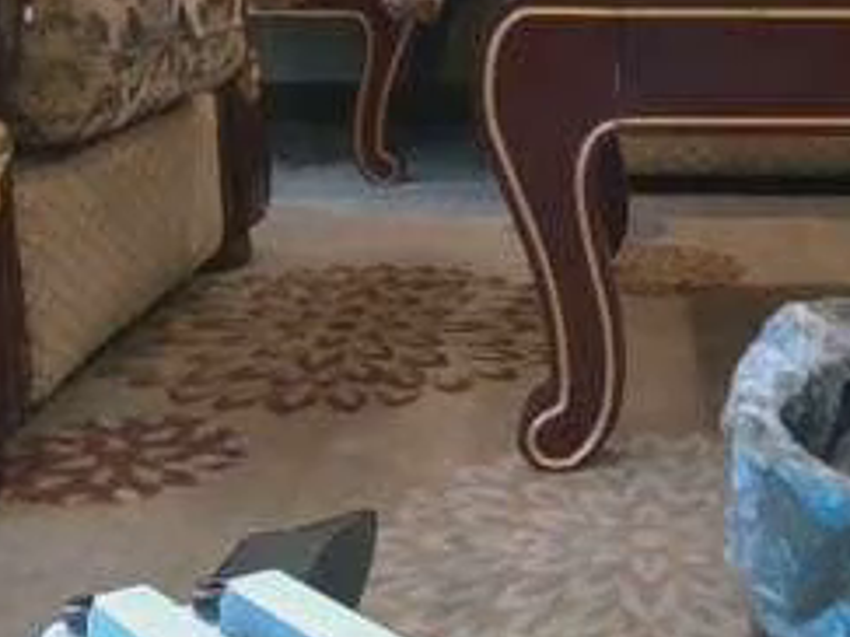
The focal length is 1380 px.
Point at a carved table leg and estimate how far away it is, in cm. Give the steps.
Location: (547, 78)
Edges: (546, 18), (560, 466)
Size in the image = sqrt((560 - 546)**2 + (466 - 18)**2) = 448 px
True size ~ 39.8 cm
Depth = focal length * true size / size in the image = 1380 * 39.8 / 448 = 122.6 cm
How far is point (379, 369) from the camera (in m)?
1.51
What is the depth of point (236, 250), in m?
1.92
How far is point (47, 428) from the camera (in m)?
1.33
